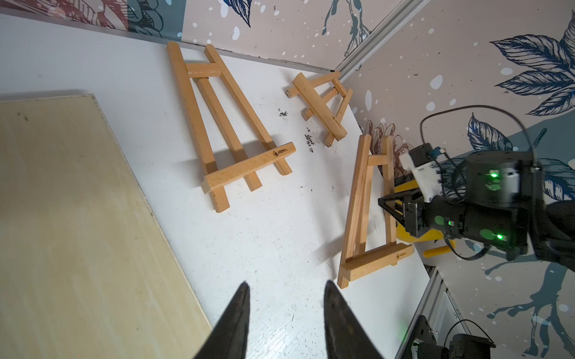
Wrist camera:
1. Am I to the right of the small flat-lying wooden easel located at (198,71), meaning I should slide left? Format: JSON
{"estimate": true}
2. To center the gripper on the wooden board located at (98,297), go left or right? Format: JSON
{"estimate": "left"}
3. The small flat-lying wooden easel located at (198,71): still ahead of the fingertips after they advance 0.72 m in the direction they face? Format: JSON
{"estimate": false}
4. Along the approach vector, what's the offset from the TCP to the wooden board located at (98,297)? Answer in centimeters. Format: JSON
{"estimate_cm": 6.6}
